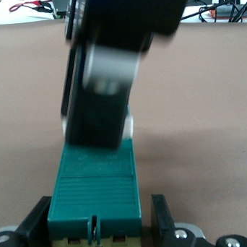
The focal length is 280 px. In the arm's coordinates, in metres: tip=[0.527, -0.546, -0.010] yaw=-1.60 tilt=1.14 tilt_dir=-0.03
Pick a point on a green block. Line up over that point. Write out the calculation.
Green block: at (95, 191)
Where the gripper would land: (103, 209)
Gap right in the picture ≈ -0.003 m
Gap up in the picture ≈ -0.015 m (measured in the arm's xy plane; from this camera angle, the point appears above the landing spot)
Picture right, in the arm's axes = (cos(yaw), sin(yaw)) = (cos(-1.60), sin(-1.60)) = (-0.029, -1.000)
Picture up, in the arm's axes = (-sin(yaw), cos(yaw)) = (1.000, -0.029)
Move = gap right * picture right + gap up * picture up = -0.003 * (-0.029, -1.000) + (-0.015) * (1.000, -0.029) = (-0.015, 0.003) m
Target = tip + move = (0.527, -0.546) + (-0.015, 0.003) = (0.512, -0.543) m
Distance to move = sqrt((-0.015)^2 + 0.003^2) = 0.015 m
Lined up before the move (within 0.02 m)? 0.015 < 0.02, so yes
